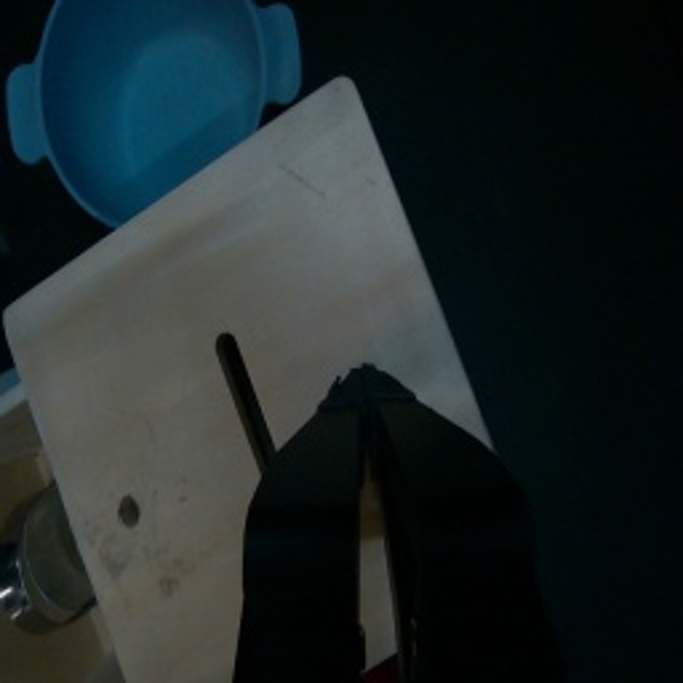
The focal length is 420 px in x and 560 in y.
the box located at (x=268, y=268) vs the surface at (x=585, y=262) farther: surface at (x=585, y=262)
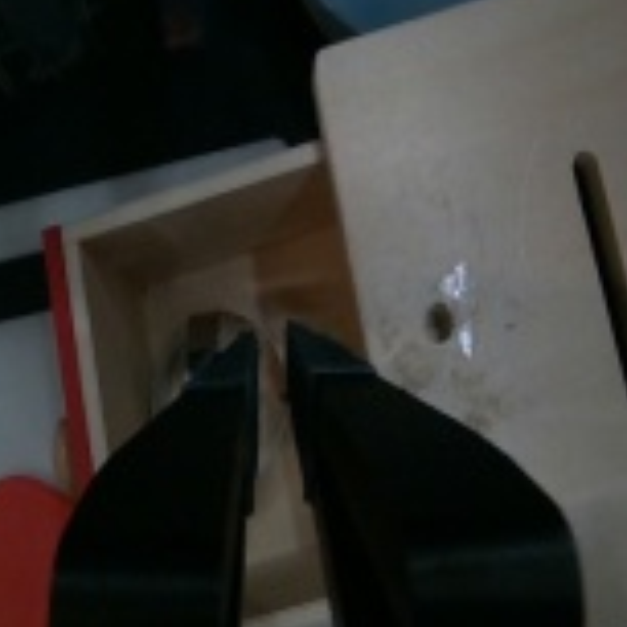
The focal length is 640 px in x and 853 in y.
the surface at (x=256, y=276) vs the surface at (x=563, y=145) farther: surface at (x=256, y=276)
